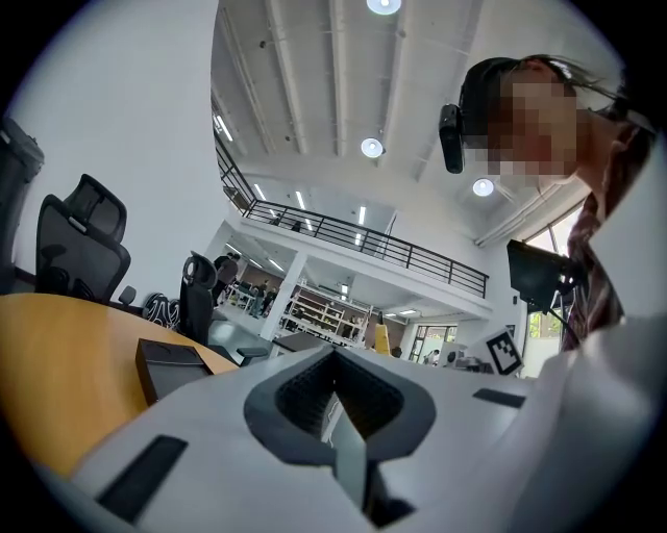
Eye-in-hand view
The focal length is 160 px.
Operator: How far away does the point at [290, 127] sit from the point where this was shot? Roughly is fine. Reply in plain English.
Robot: It's 4.1 m away.
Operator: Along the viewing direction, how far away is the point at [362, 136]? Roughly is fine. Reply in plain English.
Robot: Depth: 4.0 m.
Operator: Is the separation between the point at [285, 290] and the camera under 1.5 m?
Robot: nope
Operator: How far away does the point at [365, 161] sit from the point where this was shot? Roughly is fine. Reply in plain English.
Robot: 4.7 m, roughly.
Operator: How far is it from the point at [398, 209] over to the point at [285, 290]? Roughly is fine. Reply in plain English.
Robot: Close to 4.2 m.
